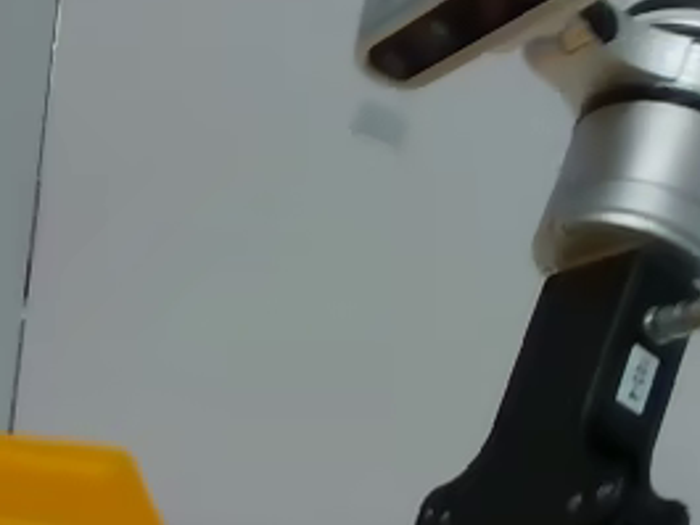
The point at (72, 222) lies at roughly ninety-three centimetres from the camera.
The estimated depth of the point at (233, 46) from the camera is ninety-one centimetres.
The distance between the lens and the point at (157, 101) is ninety-two centimetres.
The point at (323, 32) lies at roughly ninety centimetres from the camera.
